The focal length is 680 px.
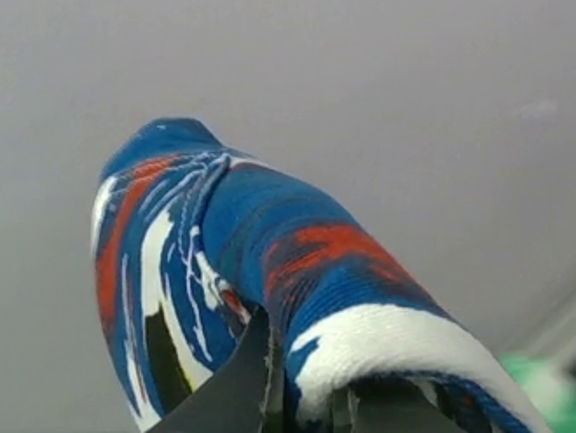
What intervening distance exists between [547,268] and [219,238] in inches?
26.71

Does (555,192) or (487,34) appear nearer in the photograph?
(487,34)

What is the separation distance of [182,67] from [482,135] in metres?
0.291

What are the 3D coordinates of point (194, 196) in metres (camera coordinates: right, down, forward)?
(-0.023, -0.005, 0.172)

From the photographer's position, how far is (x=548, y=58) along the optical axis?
0.572m

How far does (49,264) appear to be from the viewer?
39.7cm

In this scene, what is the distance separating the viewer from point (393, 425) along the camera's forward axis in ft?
0.268

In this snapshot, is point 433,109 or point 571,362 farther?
point 571,362

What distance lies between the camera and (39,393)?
1.438ft

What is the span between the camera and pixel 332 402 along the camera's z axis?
3.60 inches

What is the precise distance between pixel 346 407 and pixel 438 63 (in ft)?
1.451

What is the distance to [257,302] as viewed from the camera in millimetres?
132

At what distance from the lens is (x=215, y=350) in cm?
14.7

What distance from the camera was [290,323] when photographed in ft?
0.342

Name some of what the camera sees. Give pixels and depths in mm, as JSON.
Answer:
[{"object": "navy blue trousers", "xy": [238, 259], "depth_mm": 142}]

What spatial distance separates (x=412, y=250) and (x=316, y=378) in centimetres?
51.5

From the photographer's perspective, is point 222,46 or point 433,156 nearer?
point 222,46

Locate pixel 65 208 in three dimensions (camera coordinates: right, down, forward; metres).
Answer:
(-0.123, -0.004, 0.386)
